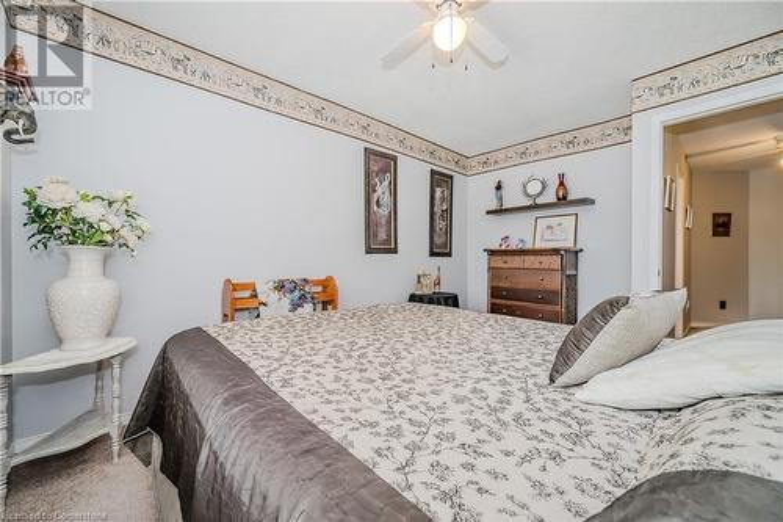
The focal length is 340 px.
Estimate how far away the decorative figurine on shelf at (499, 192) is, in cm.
437.5
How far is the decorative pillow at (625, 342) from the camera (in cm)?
97.5
